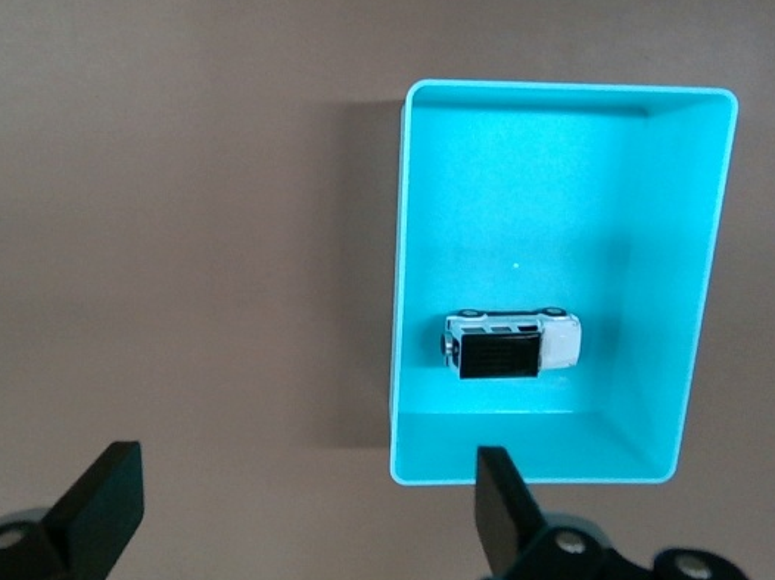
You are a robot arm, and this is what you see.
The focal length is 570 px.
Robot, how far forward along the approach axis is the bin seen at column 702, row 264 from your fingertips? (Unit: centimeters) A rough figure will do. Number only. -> 27
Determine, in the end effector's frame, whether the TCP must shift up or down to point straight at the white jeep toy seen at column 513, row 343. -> down
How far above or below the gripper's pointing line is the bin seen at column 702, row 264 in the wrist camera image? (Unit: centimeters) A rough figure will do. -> up: 2
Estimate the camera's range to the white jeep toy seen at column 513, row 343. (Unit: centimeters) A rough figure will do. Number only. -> 49
